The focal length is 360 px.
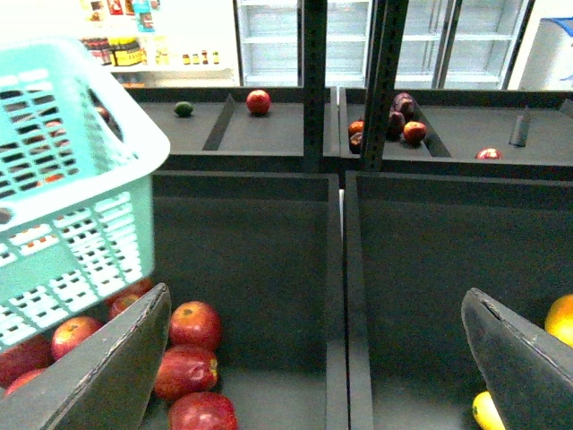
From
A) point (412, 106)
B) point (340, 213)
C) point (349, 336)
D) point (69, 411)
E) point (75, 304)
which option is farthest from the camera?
point (412, 106)

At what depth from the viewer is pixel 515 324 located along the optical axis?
3.20 inches

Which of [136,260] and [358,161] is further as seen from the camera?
[358,161]

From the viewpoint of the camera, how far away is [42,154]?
462 mm

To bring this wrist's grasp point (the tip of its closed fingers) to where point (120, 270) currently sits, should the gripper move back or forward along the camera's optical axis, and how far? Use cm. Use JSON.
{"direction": "forward", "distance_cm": 32.2}

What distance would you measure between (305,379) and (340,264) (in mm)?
229

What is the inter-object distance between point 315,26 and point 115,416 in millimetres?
819

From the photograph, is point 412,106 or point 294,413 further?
point 412,106

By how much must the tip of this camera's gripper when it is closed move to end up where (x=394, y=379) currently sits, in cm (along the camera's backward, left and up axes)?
(-40.4, -14.5, -20.5)

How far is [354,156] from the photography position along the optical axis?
3.210 ft

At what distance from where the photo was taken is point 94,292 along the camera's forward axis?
0.415m

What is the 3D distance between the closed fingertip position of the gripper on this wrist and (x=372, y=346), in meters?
0.496

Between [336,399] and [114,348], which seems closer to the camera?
[114,348]

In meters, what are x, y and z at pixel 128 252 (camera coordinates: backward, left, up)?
(-0.407, 0.181, -0.037)

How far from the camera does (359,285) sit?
1.984 ft

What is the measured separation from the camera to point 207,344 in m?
0.525

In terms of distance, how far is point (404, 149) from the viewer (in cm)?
119.8

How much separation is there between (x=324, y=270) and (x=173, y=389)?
349 millimetres

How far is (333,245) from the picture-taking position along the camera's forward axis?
2.363ft

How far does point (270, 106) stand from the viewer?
1584 mm

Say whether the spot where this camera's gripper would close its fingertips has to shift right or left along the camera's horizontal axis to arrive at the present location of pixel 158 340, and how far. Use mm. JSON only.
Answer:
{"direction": "left", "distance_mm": 41}

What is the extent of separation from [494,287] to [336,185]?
15.97 inches

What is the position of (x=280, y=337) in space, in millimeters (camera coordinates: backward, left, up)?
(-562, 10, -186)

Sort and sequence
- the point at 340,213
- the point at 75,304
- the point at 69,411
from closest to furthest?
the point at 69,411 < the point at 75,304 < the point at 340,213

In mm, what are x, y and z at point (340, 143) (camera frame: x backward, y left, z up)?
(-1143, -172, 243)

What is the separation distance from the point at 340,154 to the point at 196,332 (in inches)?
26.29
